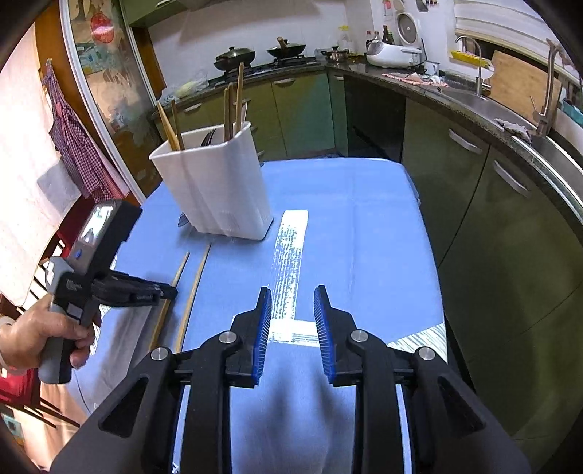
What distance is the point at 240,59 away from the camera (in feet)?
3.943

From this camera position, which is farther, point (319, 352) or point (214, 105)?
point (214, 105)

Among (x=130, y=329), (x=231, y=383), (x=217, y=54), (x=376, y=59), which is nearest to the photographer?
(x=231, y=383)

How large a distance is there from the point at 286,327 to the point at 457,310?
80.1cm

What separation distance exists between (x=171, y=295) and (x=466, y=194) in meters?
0.768

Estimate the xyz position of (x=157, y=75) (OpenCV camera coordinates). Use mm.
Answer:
(-1146, -1427, 1290)

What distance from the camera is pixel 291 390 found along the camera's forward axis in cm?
19.0

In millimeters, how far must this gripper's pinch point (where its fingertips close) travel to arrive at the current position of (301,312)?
127

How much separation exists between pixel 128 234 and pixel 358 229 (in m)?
0.289

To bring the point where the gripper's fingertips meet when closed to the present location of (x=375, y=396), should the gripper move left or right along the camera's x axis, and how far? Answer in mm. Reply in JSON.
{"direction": "right", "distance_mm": 24}

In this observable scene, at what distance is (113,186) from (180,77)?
4.076 ft

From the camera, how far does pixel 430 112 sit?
0.537 m

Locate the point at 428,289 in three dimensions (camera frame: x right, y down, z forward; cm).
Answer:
(16.8, 5.9, 23.0)

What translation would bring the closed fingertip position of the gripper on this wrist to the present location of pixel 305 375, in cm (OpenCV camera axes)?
(1.5, 10.1, 7.0)

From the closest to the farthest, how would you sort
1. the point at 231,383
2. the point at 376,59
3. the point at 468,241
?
the point at 231,383 → the point at 468,241 → the point at 376,59

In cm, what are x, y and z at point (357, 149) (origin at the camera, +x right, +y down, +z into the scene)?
(43.0, -57.9, 130.0)

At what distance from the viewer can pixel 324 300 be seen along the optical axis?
0.352 feet

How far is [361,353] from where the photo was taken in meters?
0.071

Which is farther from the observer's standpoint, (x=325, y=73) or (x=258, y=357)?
(x=325, y=73)

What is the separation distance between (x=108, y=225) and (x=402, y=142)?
0.971 meters

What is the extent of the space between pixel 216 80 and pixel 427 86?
5.292ft

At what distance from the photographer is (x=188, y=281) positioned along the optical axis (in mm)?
303

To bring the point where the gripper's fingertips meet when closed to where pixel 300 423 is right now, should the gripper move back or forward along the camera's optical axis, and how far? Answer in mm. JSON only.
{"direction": "forward", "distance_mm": 36}

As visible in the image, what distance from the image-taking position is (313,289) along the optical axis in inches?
10.36

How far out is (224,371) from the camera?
0.205 ft

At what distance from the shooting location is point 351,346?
7.5cm
